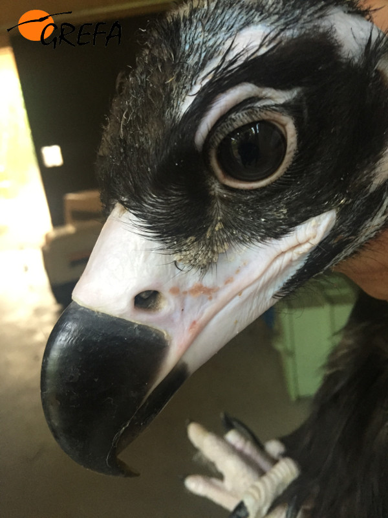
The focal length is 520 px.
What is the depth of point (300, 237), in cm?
96.2
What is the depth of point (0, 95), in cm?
120.1
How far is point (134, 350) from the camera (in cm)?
92.7
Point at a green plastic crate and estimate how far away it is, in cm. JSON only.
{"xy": [311, 329], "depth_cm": 130.9}
